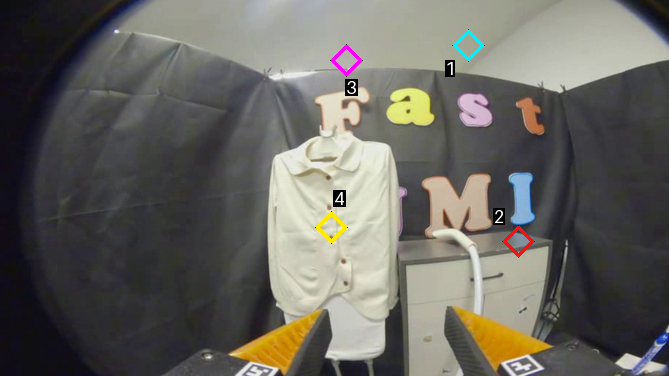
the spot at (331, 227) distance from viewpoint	70 cm.
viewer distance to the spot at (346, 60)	209 cm.
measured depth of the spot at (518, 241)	62 cm.
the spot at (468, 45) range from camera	178 cm.
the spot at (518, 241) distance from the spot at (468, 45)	236 cm.
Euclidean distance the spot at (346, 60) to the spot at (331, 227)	212 cm.
